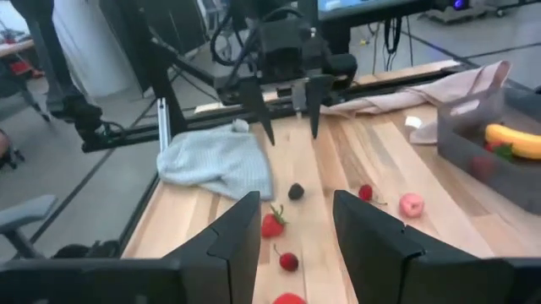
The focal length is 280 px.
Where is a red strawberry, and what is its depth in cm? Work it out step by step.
Location: (273, 225)
Opposite edges: (273, 208), (273, 236)
Apparent span = 236 - 208 = 28 px
Actual span ≈ 3.8 cm
Depth = focal length × actual span / apparent span = 280 × 3.8 / 28 = 38.0 cm
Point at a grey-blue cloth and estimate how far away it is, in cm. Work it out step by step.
Location: (213, 159)
Opposite edges: (157, 157), (266, 160)
Apparent span = √((266 - 157)² + (160 - 157)²) = 109 px
Actual span ≈ 23.0 cm
Depth = focal length × actual span / apparent span = 280 × 23.0 / 109 = 59.1 cm
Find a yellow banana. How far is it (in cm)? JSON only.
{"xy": [525, 142], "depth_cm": 40.4}
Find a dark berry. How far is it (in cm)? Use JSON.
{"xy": [296, 193], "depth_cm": 43.7}
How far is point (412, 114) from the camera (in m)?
0.584
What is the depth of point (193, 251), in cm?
6.1
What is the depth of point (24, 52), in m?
3.354
